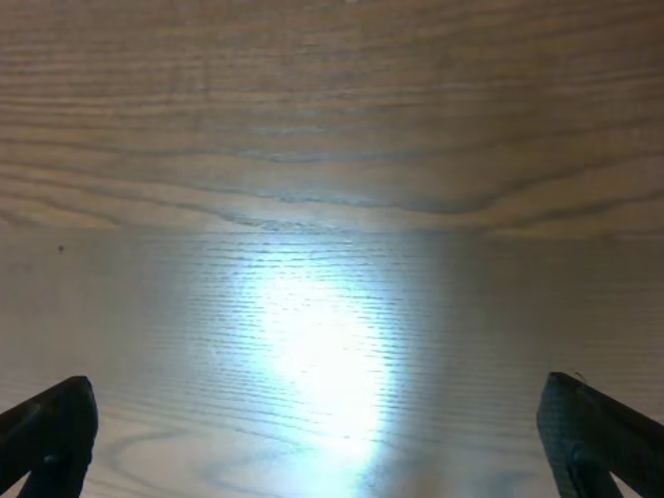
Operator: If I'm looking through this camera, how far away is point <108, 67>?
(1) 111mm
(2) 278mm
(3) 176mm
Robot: 2
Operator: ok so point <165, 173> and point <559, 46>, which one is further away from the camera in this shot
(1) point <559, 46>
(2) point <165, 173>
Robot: 2
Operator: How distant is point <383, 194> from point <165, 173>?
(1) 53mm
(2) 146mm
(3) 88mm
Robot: 2
